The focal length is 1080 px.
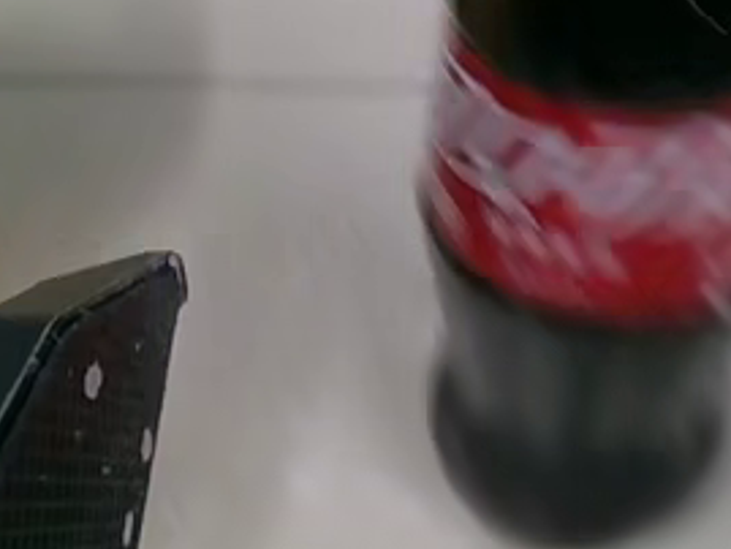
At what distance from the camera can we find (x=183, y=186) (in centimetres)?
26.8

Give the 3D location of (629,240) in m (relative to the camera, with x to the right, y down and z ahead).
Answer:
(0.036, -0.005, 0.144)

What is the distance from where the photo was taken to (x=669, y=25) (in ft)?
0.42

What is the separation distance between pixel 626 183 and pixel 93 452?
3.26 inches

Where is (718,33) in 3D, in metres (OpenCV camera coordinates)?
(0.043, -0.029, 0.128)

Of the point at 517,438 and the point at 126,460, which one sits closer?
the point at 126,460

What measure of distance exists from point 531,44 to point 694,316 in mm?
53

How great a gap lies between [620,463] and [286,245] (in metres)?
0.10

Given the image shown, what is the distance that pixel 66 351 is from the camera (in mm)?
75

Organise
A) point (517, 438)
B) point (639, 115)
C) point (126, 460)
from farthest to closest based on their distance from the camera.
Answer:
point (517, 438) > point (639, 115) > point (126, 460)

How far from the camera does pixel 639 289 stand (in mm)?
151

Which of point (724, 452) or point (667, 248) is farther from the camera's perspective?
point (724, 452)

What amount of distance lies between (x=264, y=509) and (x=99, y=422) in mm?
135

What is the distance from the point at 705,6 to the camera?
127 millimetres

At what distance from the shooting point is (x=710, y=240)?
0.483 feet

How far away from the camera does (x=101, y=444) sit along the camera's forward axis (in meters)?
0.08

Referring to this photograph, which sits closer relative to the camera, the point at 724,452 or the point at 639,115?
the point at 639,115

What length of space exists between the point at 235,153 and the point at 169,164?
0.02m

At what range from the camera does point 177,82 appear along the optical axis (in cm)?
29.2

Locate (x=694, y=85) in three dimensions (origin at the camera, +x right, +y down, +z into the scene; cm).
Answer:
(4.1, -2.3, 13.0)

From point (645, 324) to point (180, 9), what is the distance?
20.3 centimetres

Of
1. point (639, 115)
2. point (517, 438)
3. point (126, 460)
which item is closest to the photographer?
point (126, 460)

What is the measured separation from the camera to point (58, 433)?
7.4 cm
